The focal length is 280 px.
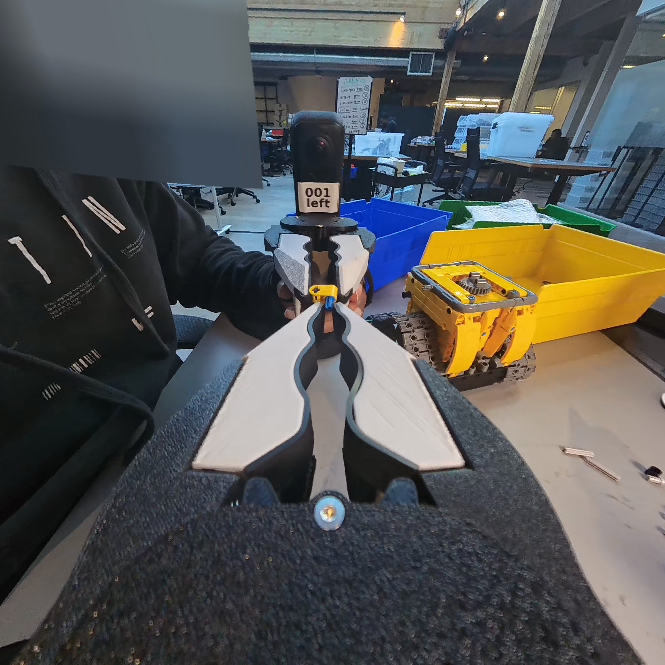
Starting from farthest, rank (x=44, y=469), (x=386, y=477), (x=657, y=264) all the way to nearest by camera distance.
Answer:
1. (x=657, y=264)
2. (x=44, y=469)
3. (x=386, y=477)

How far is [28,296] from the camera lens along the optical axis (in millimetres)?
188

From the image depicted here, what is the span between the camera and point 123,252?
256mm

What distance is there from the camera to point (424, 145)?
4.93 metres

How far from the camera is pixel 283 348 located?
0.329 ft

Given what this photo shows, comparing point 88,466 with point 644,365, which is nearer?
point 88,466

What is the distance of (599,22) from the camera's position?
419.1 centimetres

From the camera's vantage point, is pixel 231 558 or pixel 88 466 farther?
pixel 88 466

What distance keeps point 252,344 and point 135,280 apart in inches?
5.79

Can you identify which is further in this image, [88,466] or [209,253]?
[209,253]

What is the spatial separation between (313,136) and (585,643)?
28.4 cm

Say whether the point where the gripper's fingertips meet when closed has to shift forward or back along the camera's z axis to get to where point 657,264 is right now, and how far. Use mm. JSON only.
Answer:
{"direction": "forward", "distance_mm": 256}

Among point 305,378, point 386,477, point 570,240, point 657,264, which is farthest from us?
point 570,240

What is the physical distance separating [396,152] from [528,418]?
9.524 ft

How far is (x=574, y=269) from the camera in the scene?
0.51 m

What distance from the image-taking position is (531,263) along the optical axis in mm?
563

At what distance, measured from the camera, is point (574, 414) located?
0.29 metres

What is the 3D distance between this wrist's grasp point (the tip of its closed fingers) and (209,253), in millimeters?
334

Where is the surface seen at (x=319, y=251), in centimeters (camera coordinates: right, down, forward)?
(-1.1, -7.3, 25.3)

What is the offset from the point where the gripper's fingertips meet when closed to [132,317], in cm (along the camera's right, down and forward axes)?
(-18.6, 0.1, 10.8)

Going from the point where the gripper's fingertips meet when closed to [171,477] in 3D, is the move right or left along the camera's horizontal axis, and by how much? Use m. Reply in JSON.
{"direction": "left", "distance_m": 0.035}

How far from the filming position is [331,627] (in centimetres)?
3.9

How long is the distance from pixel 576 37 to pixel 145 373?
7.77 metres

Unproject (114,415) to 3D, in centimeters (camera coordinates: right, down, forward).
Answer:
(-17.4, 6.6, 22.2)

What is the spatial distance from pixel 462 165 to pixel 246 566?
4876mm

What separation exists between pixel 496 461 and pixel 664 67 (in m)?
6.49

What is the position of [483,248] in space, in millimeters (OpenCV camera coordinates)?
(277, -153, 510)
